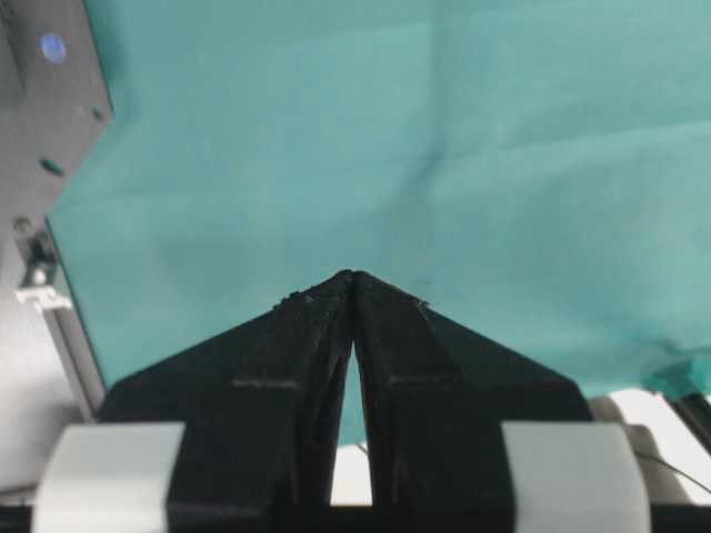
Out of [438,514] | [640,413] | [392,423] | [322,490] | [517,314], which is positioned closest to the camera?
[438,514]

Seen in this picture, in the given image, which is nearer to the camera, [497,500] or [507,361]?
[497,500]

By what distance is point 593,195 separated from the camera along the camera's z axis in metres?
0.474

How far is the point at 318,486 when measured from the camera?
0.122 meters

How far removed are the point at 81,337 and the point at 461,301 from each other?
0.255 metres

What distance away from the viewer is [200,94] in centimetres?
38.8

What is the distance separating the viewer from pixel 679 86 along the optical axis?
443 millimetres

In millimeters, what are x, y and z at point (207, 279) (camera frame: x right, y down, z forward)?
(-87, 12, 450)

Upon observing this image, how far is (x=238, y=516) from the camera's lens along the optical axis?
0.074 metres

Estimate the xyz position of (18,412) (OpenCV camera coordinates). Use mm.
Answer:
(-217, 101, 468)

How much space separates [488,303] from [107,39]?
302 mm

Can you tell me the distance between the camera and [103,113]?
36.6cm

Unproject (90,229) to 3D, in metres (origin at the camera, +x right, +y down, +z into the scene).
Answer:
(-0.149, -0.019, 0.417)

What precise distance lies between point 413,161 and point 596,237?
151 mm

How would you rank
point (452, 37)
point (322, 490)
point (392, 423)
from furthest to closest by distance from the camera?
point (452, 37)
point (322, 490)
point (392, 423)

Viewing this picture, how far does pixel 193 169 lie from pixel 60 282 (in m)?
0.102

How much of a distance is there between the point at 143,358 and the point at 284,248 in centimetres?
12.3

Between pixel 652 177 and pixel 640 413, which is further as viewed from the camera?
pixel 640 413

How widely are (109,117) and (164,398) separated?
12.16 inches

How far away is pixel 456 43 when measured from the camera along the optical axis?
1.317ft

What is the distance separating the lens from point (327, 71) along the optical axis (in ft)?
1.295

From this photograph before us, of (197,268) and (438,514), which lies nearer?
(438,514)

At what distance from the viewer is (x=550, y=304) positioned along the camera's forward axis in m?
0.515
